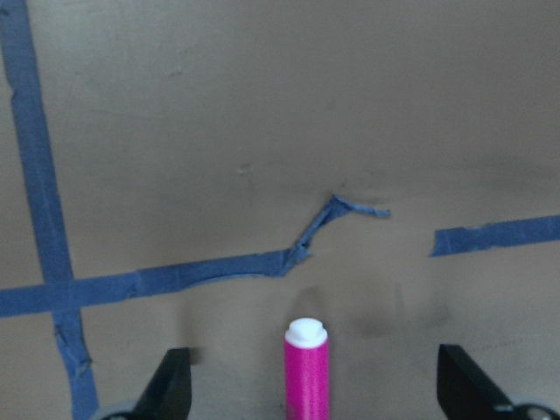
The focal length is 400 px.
- distance camera the pink pen at (306, 371)
a. 14.3 cm
b. 27.4 cm
- a
- The spot at (241, 324) is less than 30 cm from camera, true?
a. Yes
b. No
- a
- From the camera, how far is the spot at (435, 355)?
a. 8.4 cm
b. 13.5 cm
c. 21.8 cm
- b
